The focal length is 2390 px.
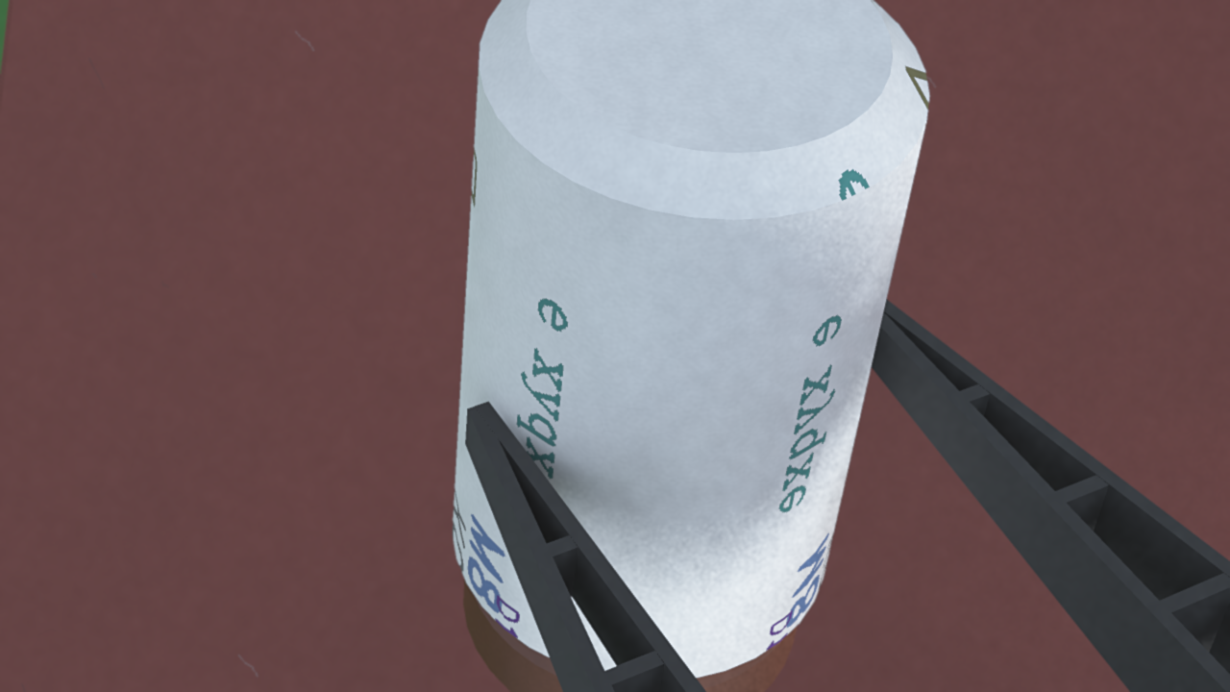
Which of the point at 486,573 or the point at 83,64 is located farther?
the point at 83,64

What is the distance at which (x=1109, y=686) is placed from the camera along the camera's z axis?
638 mm

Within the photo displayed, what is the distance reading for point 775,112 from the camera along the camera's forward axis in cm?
31.0

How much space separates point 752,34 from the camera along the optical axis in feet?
1.056

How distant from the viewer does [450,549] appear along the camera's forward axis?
2.117 ft

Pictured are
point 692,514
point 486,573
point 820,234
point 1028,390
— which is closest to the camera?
point 820,234

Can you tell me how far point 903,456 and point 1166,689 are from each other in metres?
0.323

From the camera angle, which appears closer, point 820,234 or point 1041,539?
point 820,234

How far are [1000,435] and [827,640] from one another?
0.299 meters

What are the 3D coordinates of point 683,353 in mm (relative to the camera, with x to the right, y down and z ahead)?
(9, 1, 320)

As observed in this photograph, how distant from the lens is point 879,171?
0.312m

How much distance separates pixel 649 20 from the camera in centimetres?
32.2

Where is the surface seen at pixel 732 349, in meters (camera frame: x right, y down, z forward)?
(0.016, 0.000, 0.320)

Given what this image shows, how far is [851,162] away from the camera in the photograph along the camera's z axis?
1.015 ft

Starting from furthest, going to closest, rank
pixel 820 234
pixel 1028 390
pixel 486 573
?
pixel 1028 390 → pixel 486 573 → pixel 820 234

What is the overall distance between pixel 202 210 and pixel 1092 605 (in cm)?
38.1

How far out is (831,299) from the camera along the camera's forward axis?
322 mm

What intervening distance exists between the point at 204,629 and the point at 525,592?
0.326 metres

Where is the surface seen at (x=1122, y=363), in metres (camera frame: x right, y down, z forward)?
(0.139, 0.005, 0.654)

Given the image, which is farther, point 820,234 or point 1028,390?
point 1028,390

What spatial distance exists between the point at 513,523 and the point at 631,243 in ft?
0.158

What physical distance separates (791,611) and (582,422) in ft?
0.199

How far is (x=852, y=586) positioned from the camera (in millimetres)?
643
